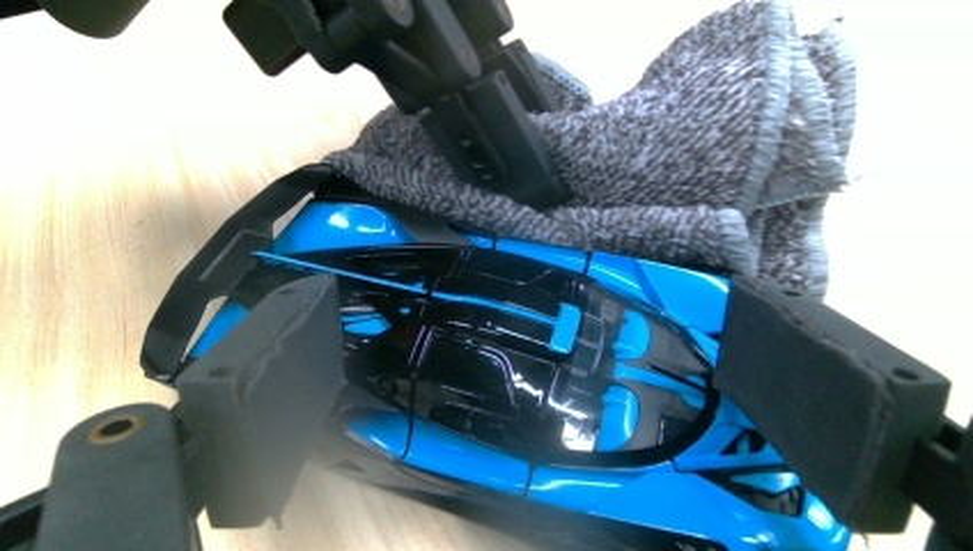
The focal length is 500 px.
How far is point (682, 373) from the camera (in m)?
0.10
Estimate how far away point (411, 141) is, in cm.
13.4
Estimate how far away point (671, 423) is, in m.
0.09
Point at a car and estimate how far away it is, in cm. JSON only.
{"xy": [531, 402], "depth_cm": 9.3}
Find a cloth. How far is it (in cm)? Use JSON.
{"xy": [701, 161], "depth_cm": 11.4}
